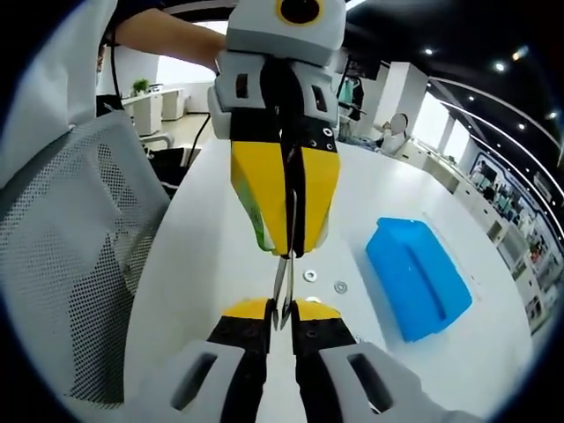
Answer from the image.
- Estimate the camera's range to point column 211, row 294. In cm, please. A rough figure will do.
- 16 centimeters.
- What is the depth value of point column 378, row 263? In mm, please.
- 219 millimeters.
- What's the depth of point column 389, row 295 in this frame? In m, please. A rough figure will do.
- 0.19 meters.
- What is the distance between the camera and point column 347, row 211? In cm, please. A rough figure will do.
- 32 centimeters.
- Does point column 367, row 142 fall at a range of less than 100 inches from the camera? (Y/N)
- Y.
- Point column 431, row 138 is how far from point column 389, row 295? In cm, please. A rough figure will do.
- 565 centimeters.
